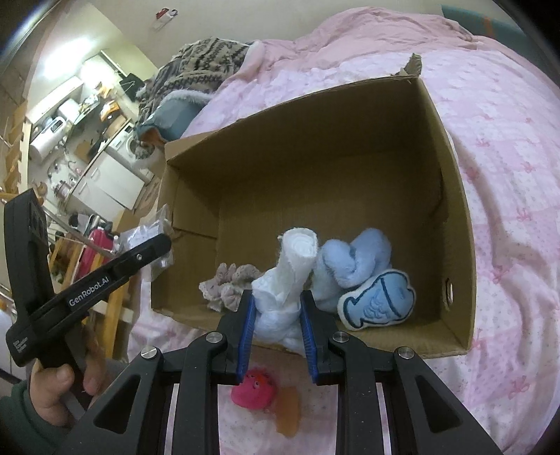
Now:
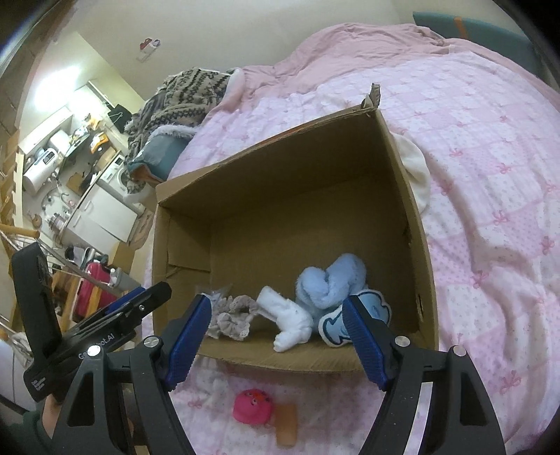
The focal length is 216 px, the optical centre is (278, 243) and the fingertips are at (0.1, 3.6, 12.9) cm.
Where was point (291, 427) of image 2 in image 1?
[293, 415]
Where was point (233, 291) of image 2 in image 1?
[240, 261]
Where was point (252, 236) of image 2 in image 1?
[266, 203]
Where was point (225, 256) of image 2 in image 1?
[234, 222]
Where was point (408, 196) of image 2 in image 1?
[453, 169]
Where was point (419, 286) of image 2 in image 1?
[451, 269]
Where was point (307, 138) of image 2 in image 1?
[334, 102]
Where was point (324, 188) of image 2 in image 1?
[348, 158]
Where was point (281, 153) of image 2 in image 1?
[303, 116]
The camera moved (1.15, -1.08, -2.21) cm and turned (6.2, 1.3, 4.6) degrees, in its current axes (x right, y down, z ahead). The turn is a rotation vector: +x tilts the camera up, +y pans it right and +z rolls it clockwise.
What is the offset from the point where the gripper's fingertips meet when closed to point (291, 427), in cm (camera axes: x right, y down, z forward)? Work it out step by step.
Same point in image 1: (293, 415)
Lens distortion: too large to triangulate
Depth ~ 16.4 cm
Right of the camera ~ 1.4 cm
Down from the camera ~ 19.4 cm
Offset = (right, down, depth) - fingertips = (1.4, 19.4, 16.4) - (0.1, 3.6, 12.9) = (1.3, 15.8, 3.5) cm
Between the fingers? no
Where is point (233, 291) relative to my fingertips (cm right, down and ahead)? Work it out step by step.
Same point in image 1: (240, 261)
Lens distortion: small
With the camera's turn undone = (240, 261) rotated by (-6.2, -1.3, -4.6) degrees = (237, 288)
Shift in x = 237 - 233 = 4 px, too small to triangulate
Depth ~ 29.2 cm
Right of the camera ~ -6.2 cm
Down from the camera ~ 6.8 cm
Offset = (right, down, depth) - fingertips = (-6.2, 6.8, 29.2) - (0.1, 3.6, 12.9) = (-6.3, 3.2, 16.3) cm
Between the fingers? no
